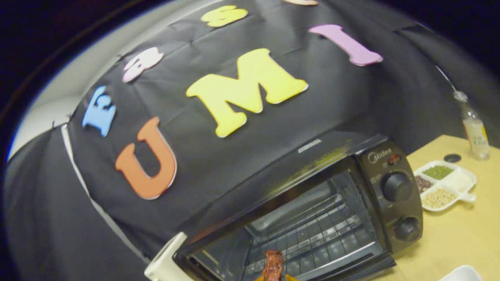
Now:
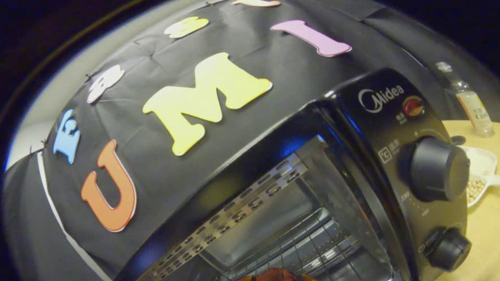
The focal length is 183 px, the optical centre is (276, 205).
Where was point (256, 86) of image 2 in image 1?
[293, 86]
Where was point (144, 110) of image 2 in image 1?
[187, 93]
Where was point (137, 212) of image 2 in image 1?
[174, 182]
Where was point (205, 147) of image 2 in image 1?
[245, 132]
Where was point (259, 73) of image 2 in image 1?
[296, 73]
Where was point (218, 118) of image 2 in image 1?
[259, 109]
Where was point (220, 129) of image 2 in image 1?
[260, 119]
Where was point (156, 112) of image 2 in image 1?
[200, 97]
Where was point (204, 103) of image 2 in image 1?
[246, 94]
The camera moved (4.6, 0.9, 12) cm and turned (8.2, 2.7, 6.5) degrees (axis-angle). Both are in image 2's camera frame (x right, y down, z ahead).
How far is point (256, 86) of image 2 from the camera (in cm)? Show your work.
Match in image 1: (293, 86)
Lens distortion: too large to triangulate
Depth by eye ≈ 41.5 cm
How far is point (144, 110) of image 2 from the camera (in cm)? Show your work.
Match in image 1: (187, 93)
Lens distortion: too large to triangulate
Depth by eye ≈ 40.1 cm
